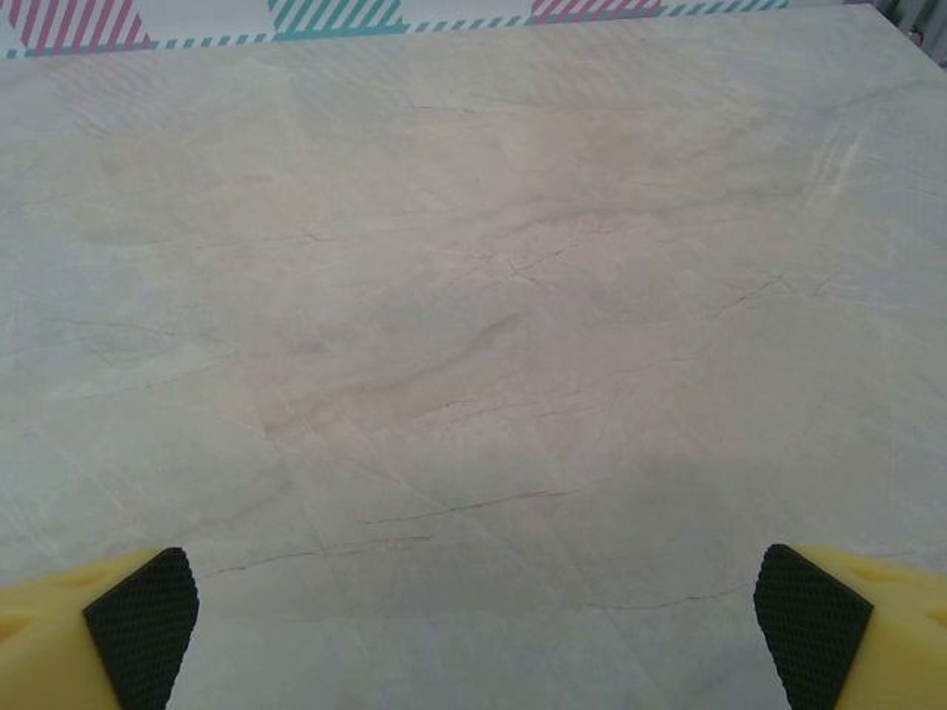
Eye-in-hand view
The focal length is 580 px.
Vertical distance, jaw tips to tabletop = 2.5 inches.
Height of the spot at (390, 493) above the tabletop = 0.0 inches.
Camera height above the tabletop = 6.3 inches.
